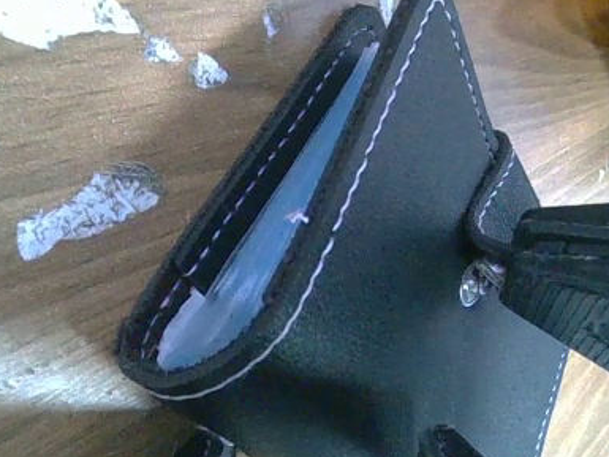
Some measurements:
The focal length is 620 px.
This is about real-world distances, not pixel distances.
### How far is pixel (x=41, y=440) to pixel (x=453, y=456)?
I'd say 0.052 m.

### Say the depth of pixel (x=211, y=381).
Looks like 0.071 m.

### Estimate depth: pixel (x=590, y=73).
0.198 m from the camera.

### Tell me: pixel (x=41, y=440) or pixel (x=494, y=307), which is nearer the camera?
Looks like pixel (x=41, y=440).

### How far does pixel (x=598, y=157) lie from the point of view of this shot?
Roughly 0.214 m.

### Work out how far pixel (x=453, y=456) is from the camera's viewpoint.
0.079 m from the camera.

### Measure how far pixel (x=211, y=381) and pixel (x=590, y=73) are from each other.
Roughly 0.177 m in a straight line.

### Give me the direct distance from pixel (x=268, y=348) to pixel (x=494, y=307).
Just about 0.062 m.

